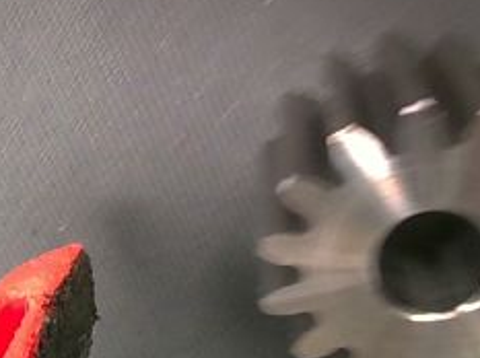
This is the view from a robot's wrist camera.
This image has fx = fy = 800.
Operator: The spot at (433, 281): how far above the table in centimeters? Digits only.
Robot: 2.1
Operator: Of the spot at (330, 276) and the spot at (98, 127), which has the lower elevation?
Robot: spot at (98, 127)
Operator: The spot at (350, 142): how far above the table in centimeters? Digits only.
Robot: 2.5
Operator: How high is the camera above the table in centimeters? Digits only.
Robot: 10.5
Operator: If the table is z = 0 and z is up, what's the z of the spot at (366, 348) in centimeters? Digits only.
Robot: 2.5
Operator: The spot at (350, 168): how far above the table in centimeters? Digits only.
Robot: 2.5
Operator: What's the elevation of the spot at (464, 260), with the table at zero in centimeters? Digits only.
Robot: 2.0
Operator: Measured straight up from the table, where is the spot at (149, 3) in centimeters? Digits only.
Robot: 0.0
